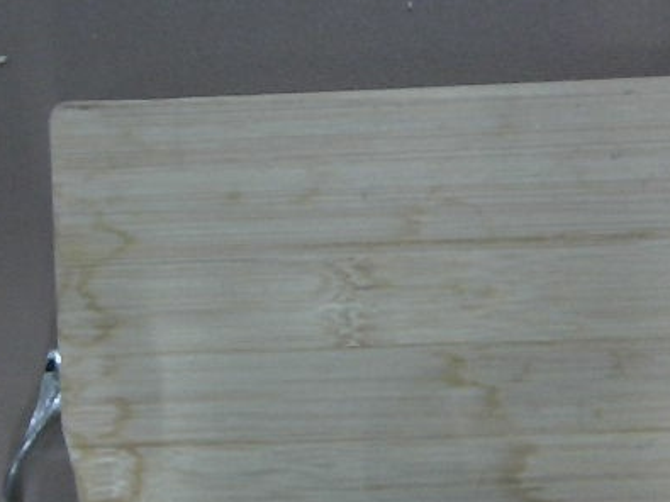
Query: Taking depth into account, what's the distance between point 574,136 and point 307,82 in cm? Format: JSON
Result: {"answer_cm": 7.2}
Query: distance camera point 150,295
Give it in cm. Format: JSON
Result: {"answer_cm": 20.5}
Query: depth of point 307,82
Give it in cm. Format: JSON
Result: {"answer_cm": 21.3}
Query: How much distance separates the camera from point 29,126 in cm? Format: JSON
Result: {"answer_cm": 21.5}
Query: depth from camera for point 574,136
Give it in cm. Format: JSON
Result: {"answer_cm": 20.2}
